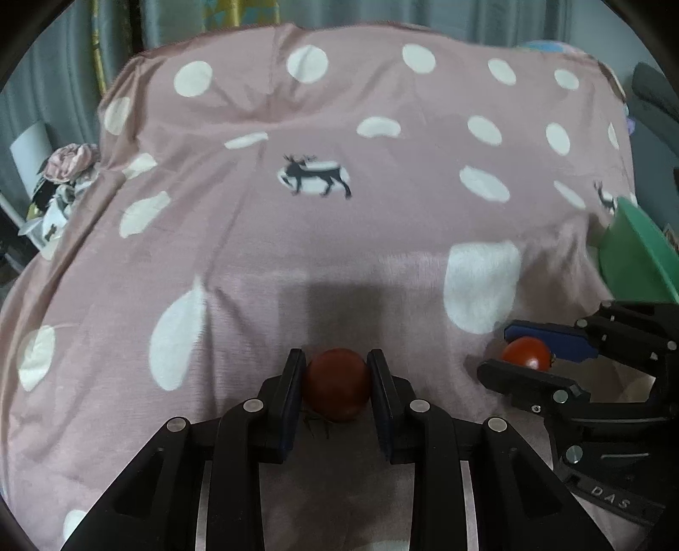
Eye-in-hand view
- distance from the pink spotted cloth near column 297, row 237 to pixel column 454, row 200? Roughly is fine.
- 155mm
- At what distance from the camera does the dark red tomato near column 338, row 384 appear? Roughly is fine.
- I'd estimate 96mm.
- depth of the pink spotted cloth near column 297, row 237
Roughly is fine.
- I'd say 175mm.
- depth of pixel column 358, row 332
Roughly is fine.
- It's roughly 133mm from the lens.
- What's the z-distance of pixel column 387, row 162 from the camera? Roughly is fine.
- It's 267mm away.
